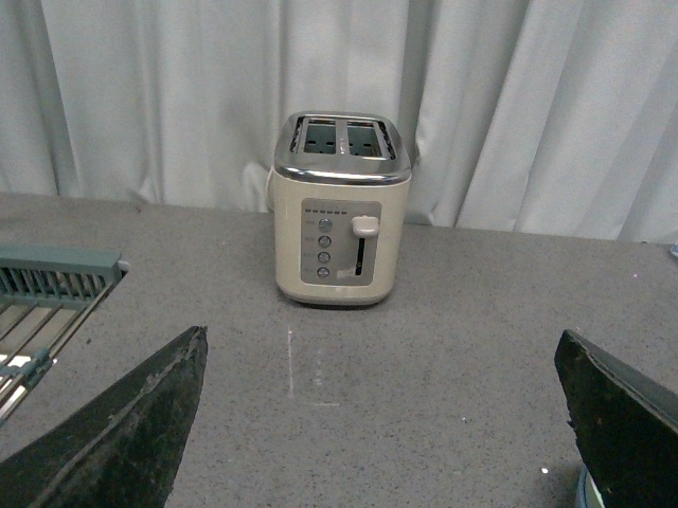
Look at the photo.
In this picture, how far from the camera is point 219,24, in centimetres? 58.6 cm.
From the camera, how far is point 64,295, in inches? 24.1 in.
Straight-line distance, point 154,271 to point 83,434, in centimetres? 55.2 cm.
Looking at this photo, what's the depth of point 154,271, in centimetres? 57.4 cm.
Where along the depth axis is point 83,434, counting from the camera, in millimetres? 64 mm.
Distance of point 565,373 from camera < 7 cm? No.
